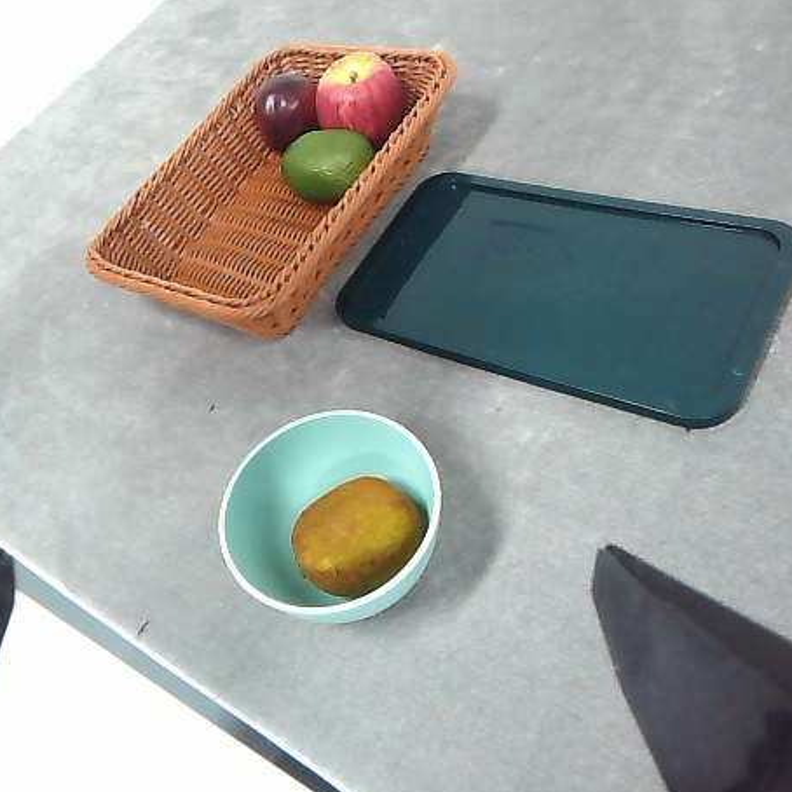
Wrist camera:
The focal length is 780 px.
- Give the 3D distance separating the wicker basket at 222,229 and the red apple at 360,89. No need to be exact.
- 0.16 meters
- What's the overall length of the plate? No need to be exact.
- 0.27 meters
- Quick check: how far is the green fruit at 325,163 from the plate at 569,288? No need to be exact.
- 0.20 meters
